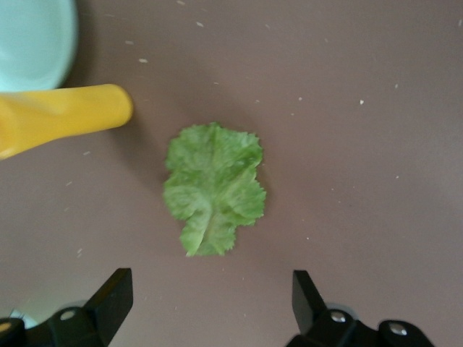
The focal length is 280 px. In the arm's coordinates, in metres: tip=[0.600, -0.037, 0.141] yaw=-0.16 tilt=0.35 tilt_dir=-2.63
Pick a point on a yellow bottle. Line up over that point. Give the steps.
Yellow bottle: at (62, 119)
Spot straight below the gripper: (256, 194)
Error right in the image ≈ -0.149 m
Error up in the image ≈ 0.080 m
Image right, in the arm's axes = (cos(yaw), sin(yaw)) = (cos(-0.16), sin(-0.16)) = (0.987, -0.159)
Image up, in the arm's axes = (-sin(yaw), cos(yaw)) = (0.159, 0.987)
Move = error right × image right + error up × image up = -0.149 × (0.987, -0.159) + 0.080 × (0.159, 0.987) = (-0.134, 0.103) m
Goal = tip + move = (0.600, -0.037) + (-0.134, 0.103) = (0.466, 0.066) m
Length of the move = √((-0.134)² + 0.103²) = 0.169 m
Lined up already (within 0.02 m)? 0.169 ≥ 0.02, so no
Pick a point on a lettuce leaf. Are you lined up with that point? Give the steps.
Lettuce leaf: at (214, 188)
Spot straight below the gripper: (256, 194)
Error right in the image ≈ -0.048 m
Error up in the image ≈ -0.002 m
Image right, in the arm's axes = (cos(yaw), sin(yaw)) = (cos(-0.16), sin(-0.16)) = (0.987, -0.159)
Image up, in the arm's axes = (-sin(yaw), cos(yaw)) = (0.159, 0.987)
Move = error right × image right + error up × image up = -0.048 × (0.987, -0.159) + (-0.002) × (0.159, 0.987) = (-0.048, 0.006) m
Goal = tip + move = (0.600, -0.037) + (-0.048, 0.006) = (0.552, -0.031) m
Length of the move = √((-0.048)² + 0.006²) = 0.048 m
Lined up (within 0.02 m)? 0.048 ≥ 0.02, so no
